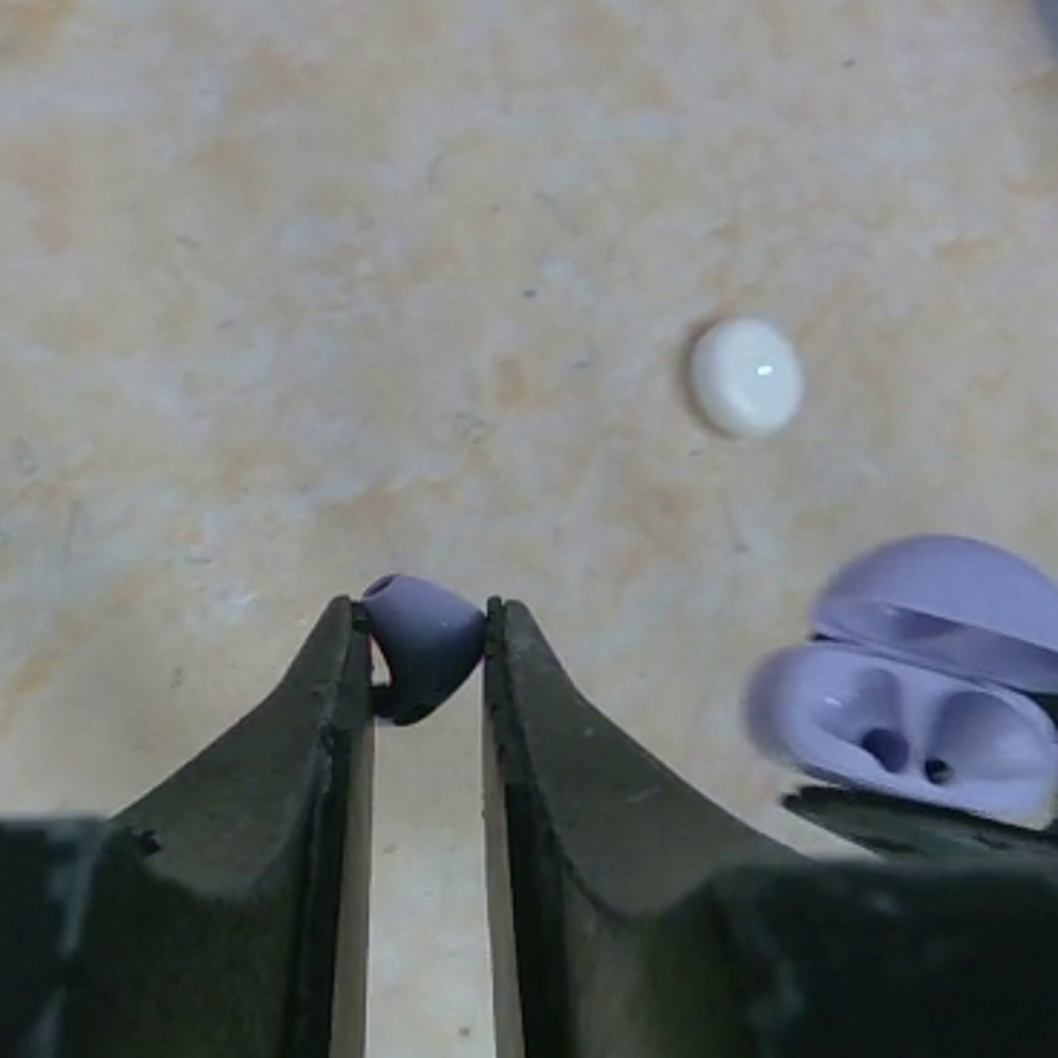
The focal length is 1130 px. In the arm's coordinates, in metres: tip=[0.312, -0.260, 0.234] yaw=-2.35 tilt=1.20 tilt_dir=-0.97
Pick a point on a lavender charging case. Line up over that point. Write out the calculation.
Lavender charging case: pixel (941, 627)
Where the gripper would land: (434, 630)
Gap right in the image: about 0.078 m
Gap up in the image: about 0.004 m
Image right, in the arm's axes = (cos(yaw), sin(yaw)) = (cos(-2.35), sin(-2.35)) = (-0.703, -0.711)
Image up, in the arm's axes = (-sin(yaw), cos(yaw)) = (0.711, -0.703)
Move = gap right * image right + gap up * image up = 0.078 * (-0.703, -0.711) + 0.004 * (0.711, -0.703) = (-0.052, -0.058) m
Target = tip + move = (0.312, -0.260) + (-0.052, -0.058) = (0.260, -0.318) m
Length of the move = sqrt((-0.052)^2 + (-0.058)^2) = 0.078 m
Lined up to begin with (within 0.02 m)? 0.078 >= 0.02, so no
